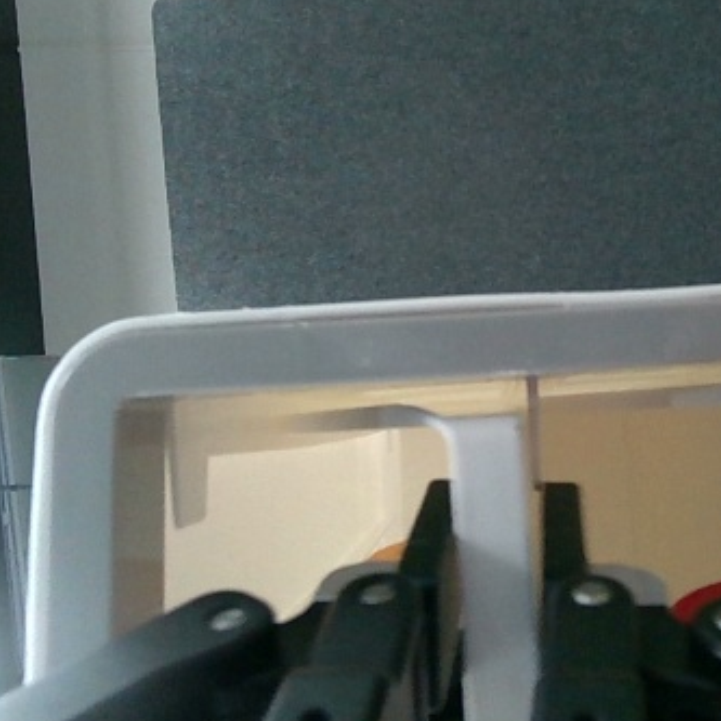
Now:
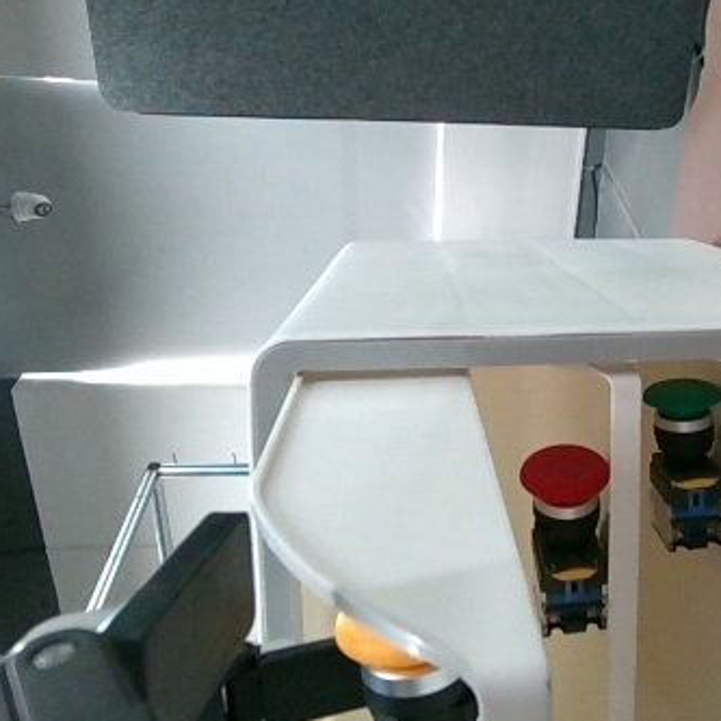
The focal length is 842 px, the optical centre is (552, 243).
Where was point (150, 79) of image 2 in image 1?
hidden
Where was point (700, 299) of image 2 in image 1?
out of view
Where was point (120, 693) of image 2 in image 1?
on the gripper
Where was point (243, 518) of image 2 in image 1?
on the gripper
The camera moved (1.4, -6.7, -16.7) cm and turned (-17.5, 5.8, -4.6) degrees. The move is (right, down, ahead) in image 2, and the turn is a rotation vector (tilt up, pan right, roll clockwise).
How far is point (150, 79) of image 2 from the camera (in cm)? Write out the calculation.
Match in image 1: hidden, so can't triangulate
Depth by eye ~ 258.2 cm
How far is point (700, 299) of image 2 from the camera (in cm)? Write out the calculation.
Match in image 1: out of view, so can't triangulate
Depth by eye ~ 38.0 cm
